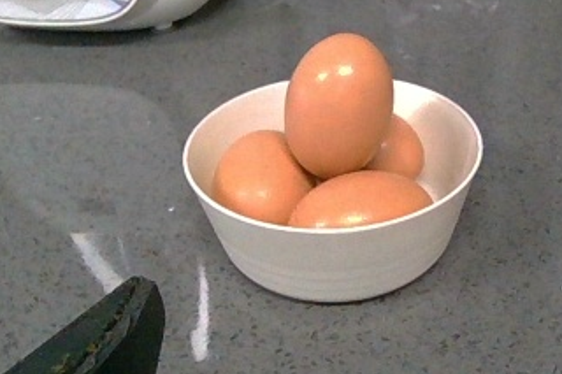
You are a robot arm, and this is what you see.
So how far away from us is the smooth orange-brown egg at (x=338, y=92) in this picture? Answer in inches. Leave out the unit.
10.2
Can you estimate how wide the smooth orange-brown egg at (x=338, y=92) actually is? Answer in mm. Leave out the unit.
40
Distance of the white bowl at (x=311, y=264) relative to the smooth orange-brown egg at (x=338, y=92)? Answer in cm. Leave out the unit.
6.3
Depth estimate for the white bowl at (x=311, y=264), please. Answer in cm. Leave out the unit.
24.4
